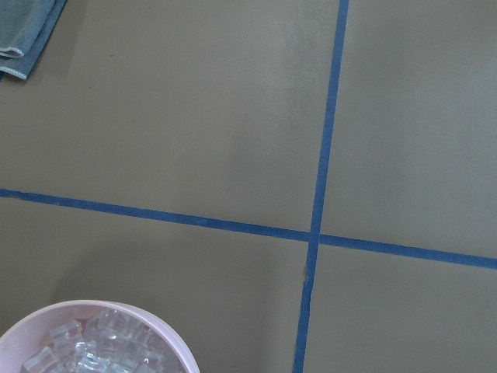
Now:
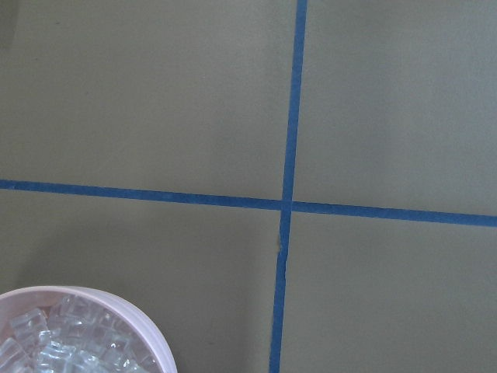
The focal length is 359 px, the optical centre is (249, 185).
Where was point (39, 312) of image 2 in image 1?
[77, 324]
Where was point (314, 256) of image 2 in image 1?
[338, 288]
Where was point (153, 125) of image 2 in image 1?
[192, 154]
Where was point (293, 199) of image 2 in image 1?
[321, 232]
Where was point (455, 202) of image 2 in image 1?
[476, 245]
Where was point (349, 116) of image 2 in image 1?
[377, 157]
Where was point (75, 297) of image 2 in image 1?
[115, 311]
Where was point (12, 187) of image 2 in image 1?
[57, 203]
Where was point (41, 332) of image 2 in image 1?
[77, 344]
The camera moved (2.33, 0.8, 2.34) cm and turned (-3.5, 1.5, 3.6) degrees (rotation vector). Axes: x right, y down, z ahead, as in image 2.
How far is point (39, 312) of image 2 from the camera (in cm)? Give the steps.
Same point in image 1: (77, 324)
Lens distortion: small
Corrected for the turn = (77, 324) rotated by (3.5, -1.5, -3.6) degrees = (78, 312)
Shift in x = 78 - 39 = 39 px
Pixels from centre = 78 - 249 = -171 px
Depth = (focal length × move right - pixels from centre × move ahead) / shift = (359 × 2.33 - (-171) × 2.34) / 39 = (836.47 - (-400.14)) / 39 = 1236.61 / 39 = 31.7 cm
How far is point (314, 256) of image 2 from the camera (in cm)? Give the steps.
Same point in image 1: (338, 288)
Lens distortion: small
Corrected for the turn = (338, 288) rotated by (3.5, -1.5, -3.6) degrees = (332, 259)
Shift in x = 332 - 314 = 18 px
Pixels from centre = 332 - 249 = 83 px
Depth = (focal length × move right - pixels from centre × move ahead) / shift = (359 × 2.33 - 83 × 2.34) / 18 = (836.47 - 194.22) / 18 = 642.25 / 18 = 35.7 cm
